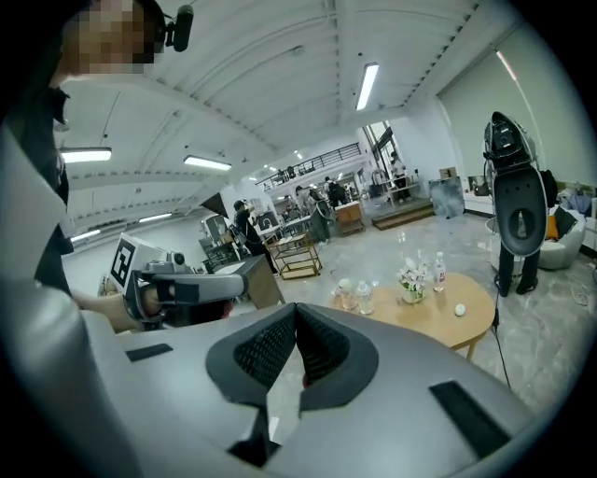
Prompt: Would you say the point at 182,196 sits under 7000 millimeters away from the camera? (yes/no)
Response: yes

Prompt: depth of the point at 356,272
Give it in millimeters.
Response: around 1904 millimeters

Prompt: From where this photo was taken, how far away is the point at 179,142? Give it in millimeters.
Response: around 1723 millimeters

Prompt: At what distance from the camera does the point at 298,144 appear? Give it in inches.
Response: around 135.6 inches

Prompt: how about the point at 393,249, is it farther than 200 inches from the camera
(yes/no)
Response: no

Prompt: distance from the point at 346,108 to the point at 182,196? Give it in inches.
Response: around 212.8 inches

